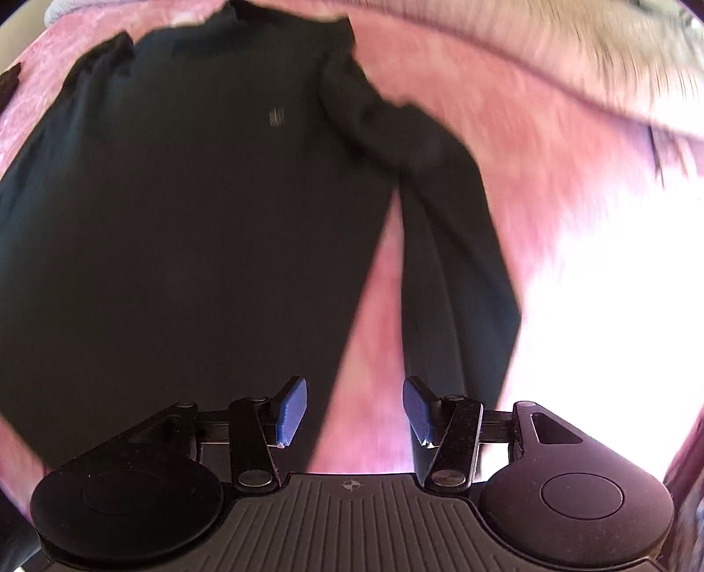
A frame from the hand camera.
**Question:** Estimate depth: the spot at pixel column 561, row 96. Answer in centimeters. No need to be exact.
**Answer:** The z-distance from the camera to the spot at pixel column 561, row 96 is 33 centimeters.

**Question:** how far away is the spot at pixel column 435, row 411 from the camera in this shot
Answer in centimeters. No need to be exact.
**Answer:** Measured from the camera, the spot at pixel column 435, row 411 is 10 centimeters away.

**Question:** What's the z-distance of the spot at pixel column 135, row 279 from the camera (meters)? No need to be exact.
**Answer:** Looking through the camera, the spot at pixel column 135, row 279 is about 0.21 meters away.

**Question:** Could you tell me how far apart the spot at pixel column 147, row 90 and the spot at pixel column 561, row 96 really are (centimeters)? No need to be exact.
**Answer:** Going straight from the spot at pixel column 147, row 90 to the spot at pixel column 561, row 96 covers 54 centimeters.

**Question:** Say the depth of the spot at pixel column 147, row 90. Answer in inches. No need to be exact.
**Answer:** The distance between the lens and the spot at pixel column 147, row 90 is 10 inches.

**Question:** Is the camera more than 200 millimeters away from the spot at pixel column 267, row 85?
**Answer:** yes

